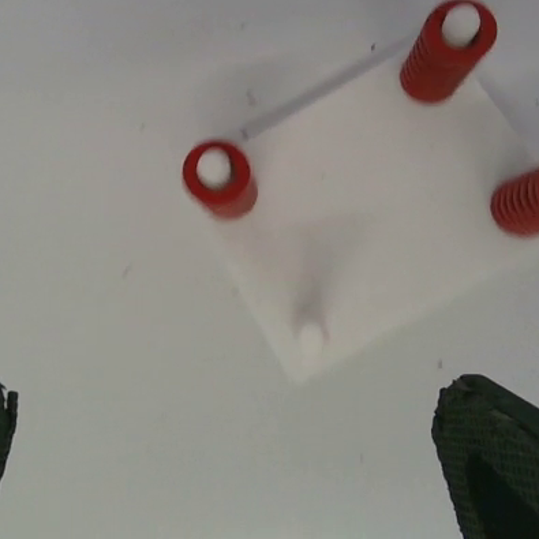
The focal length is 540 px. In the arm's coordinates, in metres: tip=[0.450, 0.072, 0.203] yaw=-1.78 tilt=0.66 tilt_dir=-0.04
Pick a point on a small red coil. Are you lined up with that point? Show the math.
Small red coil: at (435, 68)
Spot straight below the gripper: (267, 349)
Error right in the picture ≈ 0.083 m
Error up in the picture ≈ 0.125 m
Picture right, in the arm's axes = (cos(yaw), sin(yaw)) = (cos(-1.78), sin(-1.78)) = (-0.208, -0.978)
Picture up, in the arm's axes = (-sin(yaw), cos(yaw)) = (0.978, -0.208)
Move = error right × picture right + error up × picture up = 0.083 × (-0.208, -0.978) + 0.125 × (0.978, -0.208) = (0.105, -0.107) m
Target = tip + move = (0.450, 0.072) + (0.105, -0.107) = (0.555, -0.035) m
Length of the move = √(0.105² + (-0.107)²) = 0.150 m
Lined up (within 0.02 m)? 0.150 ≥ 0.02, so no
